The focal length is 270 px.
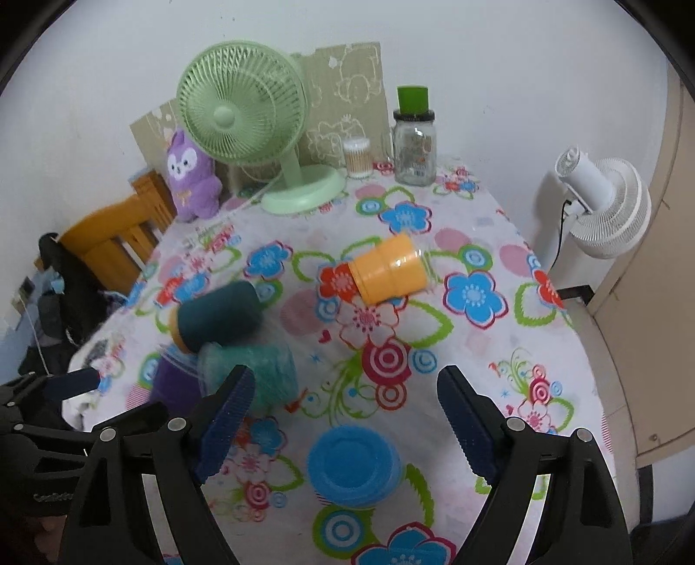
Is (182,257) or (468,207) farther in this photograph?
(182,257)

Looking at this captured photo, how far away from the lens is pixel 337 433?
5.84 inches

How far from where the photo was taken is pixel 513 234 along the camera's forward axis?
1.141 feet

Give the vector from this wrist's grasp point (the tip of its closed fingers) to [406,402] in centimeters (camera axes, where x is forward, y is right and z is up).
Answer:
(10.2, 5.6, -6.1)

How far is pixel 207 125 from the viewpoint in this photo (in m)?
0.291

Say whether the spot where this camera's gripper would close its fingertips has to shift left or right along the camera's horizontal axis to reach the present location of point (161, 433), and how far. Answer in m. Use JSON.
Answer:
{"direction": "left", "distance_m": 0.060}

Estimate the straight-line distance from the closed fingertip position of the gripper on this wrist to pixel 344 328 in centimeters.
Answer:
16.5

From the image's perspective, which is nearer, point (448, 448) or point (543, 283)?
point (448, 448)

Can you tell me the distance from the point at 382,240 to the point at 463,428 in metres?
0.320

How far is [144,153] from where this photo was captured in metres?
0.462

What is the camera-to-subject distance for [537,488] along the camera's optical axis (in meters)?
0.147

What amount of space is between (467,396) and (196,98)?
435 millimetres

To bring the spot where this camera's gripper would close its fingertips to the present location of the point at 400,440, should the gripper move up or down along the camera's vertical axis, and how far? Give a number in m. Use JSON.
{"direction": "down", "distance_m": 0.090}

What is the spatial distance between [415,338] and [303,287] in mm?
155

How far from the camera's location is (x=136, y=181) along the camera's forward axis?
469 millimetres

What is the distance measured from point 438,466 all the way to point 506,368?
0.391 feet

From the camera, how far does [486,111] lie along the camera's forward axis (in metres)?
0.435

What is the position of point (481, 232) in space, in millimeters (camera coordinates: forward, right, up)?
(357, 203, 97)

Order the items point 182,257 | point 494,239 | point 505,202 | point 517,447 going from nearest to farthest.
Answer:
point 517,447 < point 494,239 < point 182,257 < point 505,202

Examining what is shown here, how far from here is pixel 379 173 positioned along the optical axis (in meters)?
0.512

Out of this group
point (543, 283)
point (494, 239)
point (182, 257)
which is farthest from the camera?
point (182, 257)

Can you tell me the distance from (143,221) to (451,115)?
0.830 meters

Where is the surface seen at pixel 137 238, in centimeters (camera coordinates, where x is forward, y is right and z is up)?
(61.4, -63.0, 17.9)

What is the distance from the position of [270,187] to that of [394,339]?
15.82 inches

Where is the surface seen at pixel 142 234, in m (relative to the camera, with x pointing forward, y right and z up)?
(0.608, -0.601, 0.185)

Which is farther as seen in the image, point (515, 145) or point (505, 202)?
point (505, 202)

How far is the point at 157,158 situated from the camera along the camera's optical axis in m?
0.483
